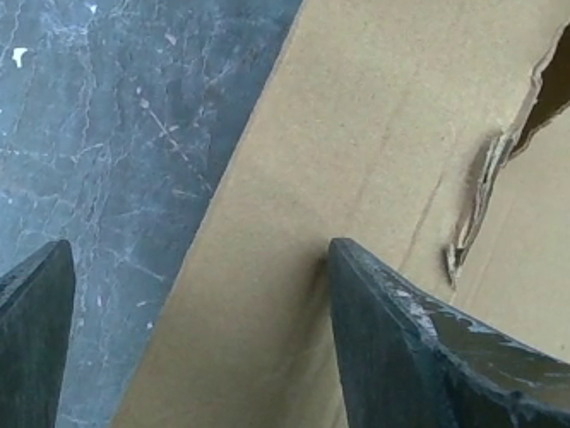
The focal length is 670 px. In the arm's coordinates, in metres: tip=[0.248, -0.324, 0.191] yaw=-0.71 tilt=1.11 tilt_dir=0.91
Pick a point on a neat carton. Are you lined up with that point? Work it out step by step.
Neat carton: at (463, 117)
Spot straight below the gripper: (192, 255)
Offset right in the image: about 0.062 m
Offset up in the image: about 0.029 m
Image right, in the arm's axes = (cos(yaw), sin(yaw)) = (cos(-0.71), sin(-0.71)) = (0.758, -0.652)
Image up, in the arm's axes = (-sin(yaw), cos(yaw)) = (0.652, 0.758)
Move = offset right * image right + offset up * image up = 0.062 * (0.758, -0.652) + 0.029 * (0.652, 0.758) = (0.066, -0.018) m
Target = tip + move = (0.248, -0.324) + (0.066, -0.018) = (0.314, -0.342) m
Distance to move = sqrt(0.066^2 + (-0.018)^2) = 0.068 m
Lined up (within 0.02 m)? 0.068 >= 0.02, so no
